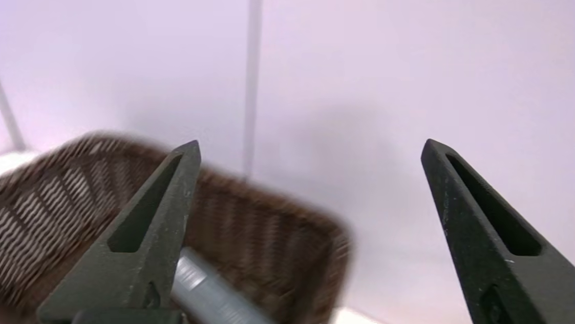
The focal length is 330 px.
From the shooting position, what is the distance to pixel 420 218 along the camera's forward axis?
25.6cm

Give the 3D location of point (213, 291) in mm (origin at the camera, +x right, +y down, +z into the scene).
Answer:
(-71, 122, 311)

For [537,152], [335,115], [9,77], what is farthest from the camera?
[9,77]

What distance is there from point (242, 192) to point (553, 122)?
231 millimetres

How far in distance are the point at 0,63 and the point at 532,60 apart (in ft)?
1.87

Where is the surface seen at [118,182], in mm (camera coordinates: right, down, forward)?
(-194, 24, 377)

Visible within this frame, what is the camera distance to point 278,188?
308 mm

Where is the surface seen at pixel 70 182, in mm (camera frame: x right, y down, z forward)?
(-231, 22, 347)

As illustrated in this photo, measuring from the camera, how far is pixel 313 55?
23.6cm

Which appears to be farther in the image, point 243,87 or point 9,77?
point 9,77

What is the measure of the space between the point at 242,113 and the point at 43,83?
0.961 feet

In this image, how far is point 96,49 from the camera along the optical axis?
33.3 cm

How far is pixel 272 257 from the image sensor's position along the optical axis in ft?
1.08

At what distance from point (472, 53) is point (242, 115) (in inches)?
6.88

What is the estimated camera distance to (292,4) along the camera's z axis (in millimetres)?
227

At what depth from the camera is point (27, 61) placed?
397 millimetres

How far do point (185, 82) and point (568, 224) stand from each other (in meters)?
0.30

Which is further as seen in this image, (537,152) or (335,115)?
(335,115)

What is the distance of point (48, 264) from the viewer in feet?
1.09

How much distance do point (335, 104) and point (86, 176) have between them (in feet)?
0.94

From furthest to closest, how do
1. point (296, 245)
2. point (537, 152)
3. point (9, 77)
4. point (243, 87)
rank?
point (9, 77) → point (296, 245) → point (243, 87) → point (537, 152)

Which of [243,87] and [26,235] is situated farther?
[26,235]

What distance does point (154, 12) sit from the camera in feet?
0.92
